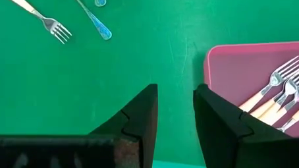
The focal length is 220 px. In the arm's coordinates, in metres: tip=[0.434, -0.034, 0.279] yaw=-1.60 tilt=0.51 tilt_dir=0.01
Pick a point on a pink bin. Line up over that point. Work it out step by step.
Pink bin: pixel (225, 72)
Spot straight below the gripper: (165, 91)
Gap right in the picture ~ 0.107 m
Gap up in the picture ~ 0.033 m
Picture right, in the arm's axes = (cos(yaw), sin(yaw)) = (cos(-1.60), sin(-1.60)) = (-0.029, -1.000)
Picture up, in the arm's axes = (-sin(yaw), cos(yaw)) = (1.000, -0.029)
Move = gap right * picture right + gap up * picture up = 0.107 * (-0.029, -1.000) + 0.033 * (1.000, -0.029) = (0.030, -0.108) m
Goal = tip + move = (0.434, -0.034) + (0.030, -0.108) = (0.464, -0.142) m
Distance to move = sqrt(0.030**2 + (-0.108)**2) = 0.112 m
Lined up to begin with (within 0.02 m)? 0.112 >= 0.02, so no
